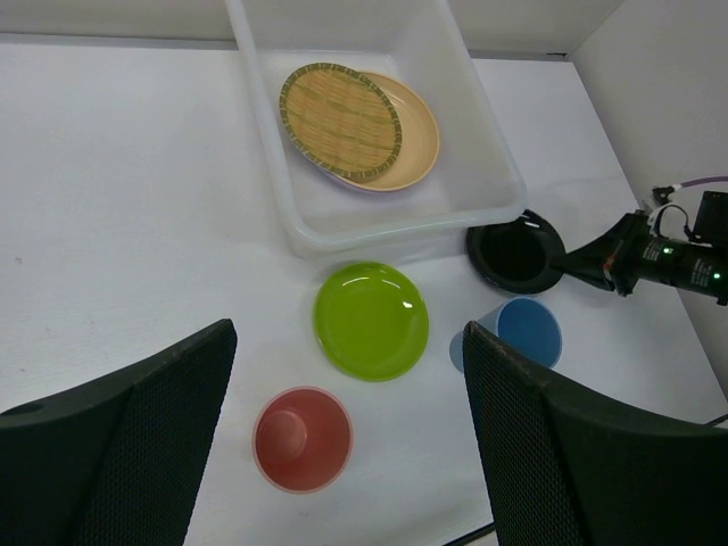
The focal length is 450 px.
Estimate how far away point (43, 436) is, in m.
0.061
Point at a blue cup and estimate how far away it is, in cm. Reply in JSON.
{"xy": [524, 323], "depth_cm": 52.9}
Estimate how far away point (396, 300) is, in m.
0.580
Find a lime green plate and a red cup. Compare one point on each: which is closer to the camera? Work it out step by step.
Lime green plate: at (370, 312), depth ≈ 56.4 cm
Red cup: at (302, 437), depth ≈ 46.6 cm
Compare the depths: 46.6 < 56.4
Closer: red cup
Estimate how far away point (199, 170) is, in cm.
55.7
